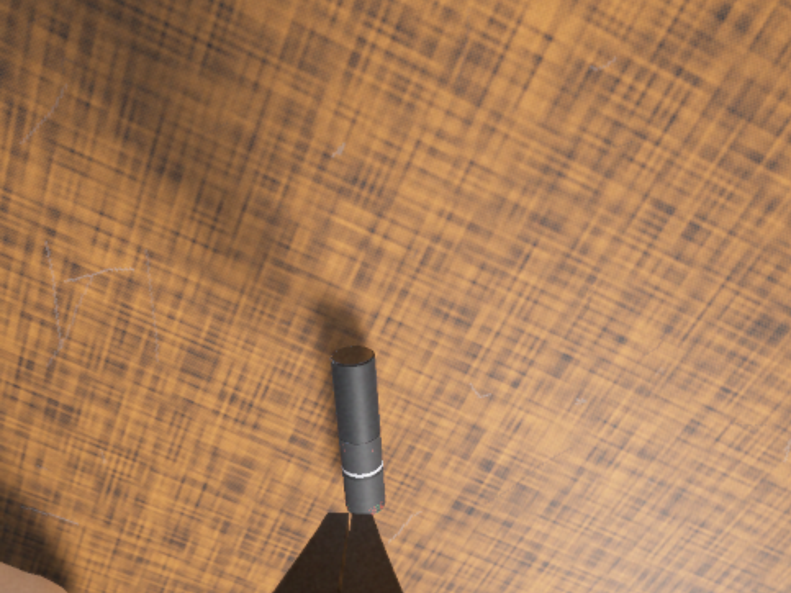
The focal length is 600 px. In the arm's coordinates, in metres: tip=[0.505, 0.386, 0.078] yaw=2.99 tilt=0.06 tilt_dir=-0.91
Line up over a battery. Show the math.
Battery: at (359, 428)
Spot straight below the gripper: (361, 465)
Error right in the image ≈ -0.001 m
Error up in the image ≈ 0.011 m
Image right, in the arm's axes = (cos(yaw), sin(yaw)) = (cos(2.99), sin(2.99)) = (-0.989, 0.151)
Image up, in the arm's axes = (-sin(yaw), cos(yaw)) = (-0.151, -0.989)
Move = error right * image right + error up * image up = -0.001 * (-0.989, 0.151) + 0.011 * (-0.151, -0.989) = (-0.001, -0.011) m
Goal = tip + move = (0.505, 0.386) + (-0.001, -0.011) = (0.504, 0.375) m
Length of the move = sqrt((-0.001)^2 + (-0.011)^2) = 0.011 m
Already lined up (within 0.02 m)? 0.011 < 0.02, so yes
